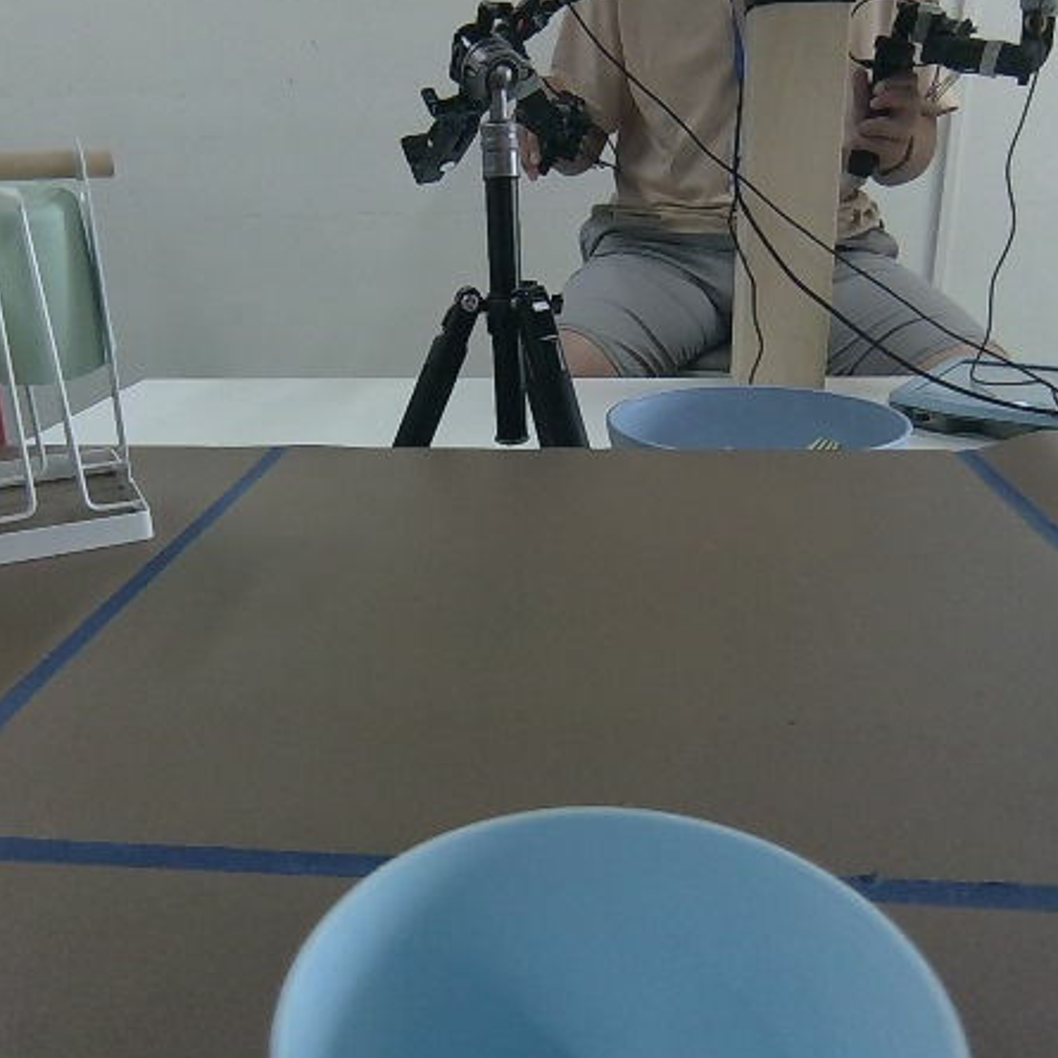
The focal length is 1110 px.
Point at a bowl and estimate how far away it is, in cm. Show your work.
Location: (745, 417)
Endpoints: (607, 417), (904, 417)
Apparent size = 904 - 607 = 297 px
True size: about 19.8 cm
Distance from the camera = focal length * true size / apparent size = 1110 * 19.8 / 297 = 74.0 cm
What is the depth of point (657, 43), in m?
1.546
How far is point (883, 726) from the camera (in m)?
0.350
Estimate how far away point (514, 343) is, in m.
0.703
